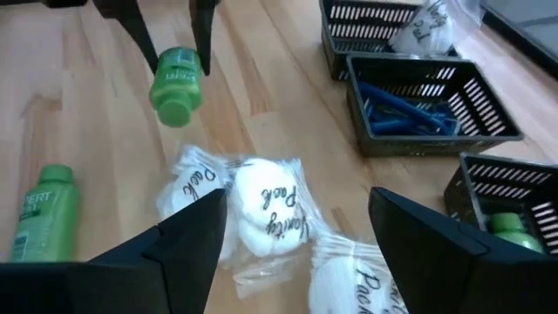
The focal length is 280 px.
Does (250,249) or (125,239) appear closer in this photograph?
(250,249)

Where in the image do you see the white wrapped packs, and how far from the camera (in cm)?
[261,214], 21.5 cm

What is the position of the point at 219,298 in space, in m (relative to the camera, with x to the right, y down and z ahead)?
(-0.044, 0.109, 0.214)

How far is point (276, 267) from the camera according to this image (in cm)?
22.4

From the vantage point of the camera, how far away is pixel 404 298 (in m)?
0.084

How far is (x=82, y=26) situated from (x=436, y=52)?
1.476 ft

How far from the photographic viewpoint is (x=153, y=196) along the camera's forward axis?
252 millimetres

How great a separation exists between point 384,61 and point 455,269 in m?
0.287

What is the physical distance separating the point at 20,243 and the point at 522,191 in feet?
1.385

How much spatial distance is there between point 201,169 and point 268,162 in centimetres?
5.6

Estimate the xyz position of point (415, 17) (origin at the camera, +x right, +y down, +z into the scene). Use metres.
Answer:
(0.176, -0.176, 0.361)

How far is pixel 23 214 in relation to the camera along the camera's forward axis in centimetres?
20.9

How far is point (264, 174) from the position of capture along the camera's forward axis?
235 millimetres

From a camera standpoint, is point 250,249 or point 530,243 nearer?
point 250,249

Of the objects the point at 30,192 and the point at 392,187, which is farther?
the point at 392,187

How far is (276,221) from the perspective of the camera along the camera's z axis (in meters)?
0.218

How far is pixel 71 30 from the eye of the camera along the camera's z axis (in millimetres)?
365

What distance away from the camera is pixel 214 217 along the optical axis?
3.46 inches
